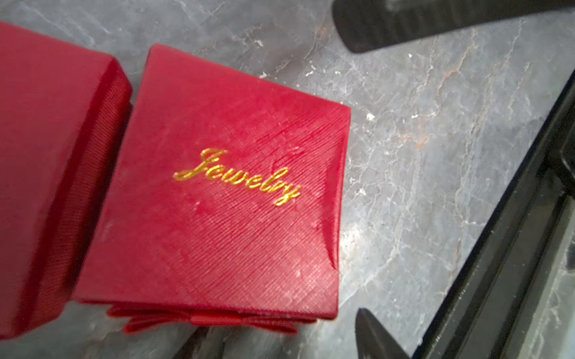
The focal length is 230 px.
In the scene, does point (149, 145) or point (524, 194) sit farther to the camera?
point (524, 194)

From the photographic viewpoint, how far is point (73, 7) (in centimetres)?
11.6

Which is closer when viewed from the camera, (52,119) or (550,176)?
(52,119)

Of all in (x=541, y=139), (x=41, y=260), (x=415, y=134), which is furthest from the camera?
(x=541, y=139)

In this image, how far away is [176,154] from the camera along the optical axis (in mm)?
81

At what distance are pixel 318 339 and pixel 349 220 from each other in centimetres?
6.1

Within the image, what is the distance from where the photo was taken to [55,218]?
69 mm

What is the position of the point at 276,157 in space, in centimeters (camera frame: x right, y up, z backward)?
(-0.4, 0.8, -9.2)

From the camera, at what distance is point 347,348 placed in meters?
0.12

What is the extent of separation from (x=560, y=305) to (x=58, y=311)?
0.31 meters

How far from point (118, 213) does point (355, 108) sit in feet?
0.46

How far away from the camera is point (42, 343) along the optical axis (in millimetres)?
85

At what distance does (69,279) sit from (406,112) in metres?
0.20

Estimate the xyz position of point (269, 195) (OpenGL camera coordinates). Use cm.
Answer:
(-0.7, -0.6, -8.8)

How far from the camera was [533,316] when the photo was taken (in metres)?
0.16

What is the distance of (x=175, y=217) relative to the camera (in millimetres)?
76

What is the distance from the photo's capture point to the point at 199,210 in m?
0.08

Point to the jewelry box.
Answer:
[226, 193]
